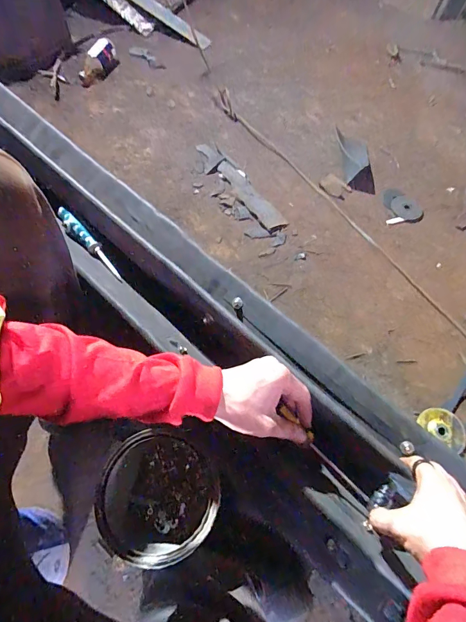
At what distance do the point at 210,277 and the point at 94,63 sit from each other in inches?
41.57

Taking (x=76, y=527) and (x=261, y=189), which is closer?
(x=76, y=527)

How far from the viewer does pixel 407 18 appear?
1.415 meters

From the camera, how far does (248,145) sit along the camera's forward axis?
3.830 ft

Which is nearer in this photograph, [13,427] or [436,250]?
[13,427]

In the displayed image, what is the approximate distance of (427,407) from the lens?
755mm

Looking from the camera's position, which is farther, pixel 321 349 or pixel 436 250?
pixel 436 250

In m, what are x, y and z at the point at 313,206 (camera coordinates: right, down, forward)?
(0.223, -0.289, 1.003)

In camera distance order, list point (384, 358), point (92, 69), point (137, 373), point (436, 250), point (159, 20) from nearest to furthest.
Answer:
point (137, 373) < point (384, 358) < point (436, 250) < point (92, 69) < point (159, 20)

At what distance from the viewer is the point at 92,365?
0.328 m

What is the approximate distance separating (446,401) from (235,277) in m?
0.546

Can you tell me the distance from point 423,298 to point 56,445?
883 mm

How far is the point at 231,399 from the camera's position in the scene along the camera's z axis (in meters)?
0.363

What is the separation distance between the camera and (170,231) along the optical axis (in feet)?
1.907

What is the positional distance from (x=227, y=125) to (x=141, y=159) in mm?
306

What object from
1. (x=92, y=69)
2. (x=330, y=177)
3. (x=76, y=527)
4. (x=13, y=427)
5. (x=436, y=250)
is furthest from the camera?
(x=92, y=69)

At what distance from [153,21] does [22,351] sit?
1504mm

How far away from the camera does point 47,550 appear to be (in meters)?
0.536

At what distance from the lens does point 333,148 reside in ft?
3.854

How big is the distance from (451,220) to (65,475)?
109.9 centimetres

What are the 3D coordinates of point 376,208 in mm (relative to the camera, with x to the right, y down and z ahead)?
(396, -282, 997)

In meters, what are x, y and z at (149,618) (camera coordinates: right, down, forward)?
(-0.100, 0.368, 0.433)

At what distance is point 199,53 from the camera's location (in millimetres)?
1292
